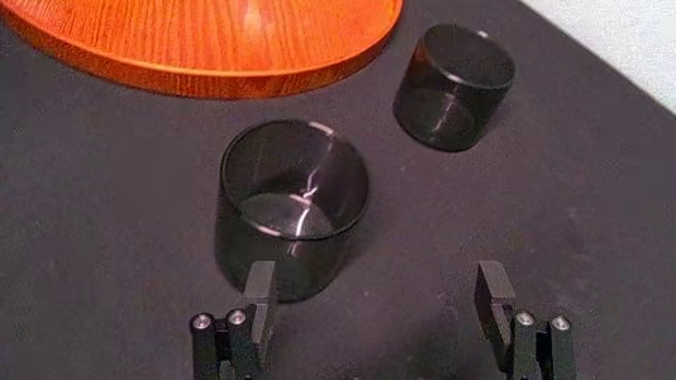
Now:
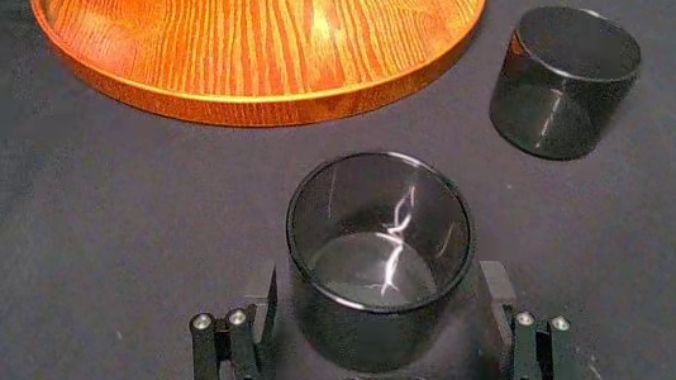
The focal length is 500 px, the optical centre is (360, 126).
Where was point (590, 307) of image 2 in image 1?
[456, 264]
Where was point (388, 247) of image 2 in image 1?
[299, 207]
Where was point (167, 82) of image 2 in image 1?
[105, 46]
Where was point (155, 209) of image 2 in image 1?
[89, 158]
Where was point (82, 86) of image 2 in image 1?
[17, 40]
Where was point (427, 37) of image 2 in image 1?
[347, 37]
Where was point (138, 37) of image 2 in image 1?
[77, 1]
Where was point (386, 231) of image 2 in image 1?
[299, 194]
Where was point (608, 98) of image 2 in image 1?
[488, 103]
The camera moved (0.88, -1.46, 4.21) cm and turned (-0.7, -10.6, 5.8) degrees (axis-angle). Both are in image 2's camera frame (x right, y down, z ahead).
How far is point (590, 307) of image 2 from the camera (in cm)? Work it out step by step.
In image 1: (456, 264)
Lens distortion: small
Corrected for the turn = (456, 264) rotated by (0.7, 10.6, -5.8) degrees = (570, 249)
Shift in y = 249 − 307 = -58 px
Pixels from centre = 249 − 126 = 123 px
Depth = (focal length × move down − pixels from centre × move ahead) ÷ shift = (500 × (-1.46) − 123 × 4.21) ÷ (-58) = (-730 − 517.83) ÷ (-58) = -1247.83 ÷ (-58) = 21.5 cm
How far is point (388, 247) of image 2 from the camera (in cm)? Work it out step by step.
In image 1: (299, 207)
Lens distortion: small
Corrected for the turn = (299, 207) rotated by (0.7, 10.6, -5.8) degrees = (400, 201)
Shift in y = 201 − 247 = -46 px
Pixels from centre = 201 − 126 = 75 px
Depth = (focal length × move down − pixels from centre × move ahead) ÷ shift = (500 × (-1.46) − 75 × 4.21) ÷ (-46) = (-730 − 315.75) ÷ (-46) = -1045.75 ÷ (-46) = 22.7 cm
